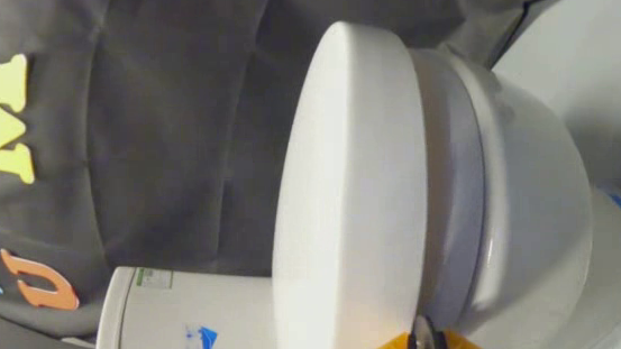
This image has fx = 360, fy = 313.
[INFO] real distance the point at [182, 138] to the point at [238, 153]: 17.1 centimeters
[INFO] the point at [238, 153] depth (from camera): 101.3 centimeters
[INFO] farther from viewpoint the point at [224, 83] vs the point at [267, 189]: the point at [267, 189]
[INFO] more distant: the point at [182, 138] or the point at [343, 6]: the point at [182, 138]
[INFO] the point at [235, 172] z distance from camera: 103.9 centimeters
[INFO] viewer distance to the point at [358, 1]: 79.4 centimeters
[INFO] real distance the point at [267, 189] to the point at [343, 6]: 62.5 centimeters
[INFO] distance between the point at [224, 83] and the point at [235, 172]: 29.2 centimeters
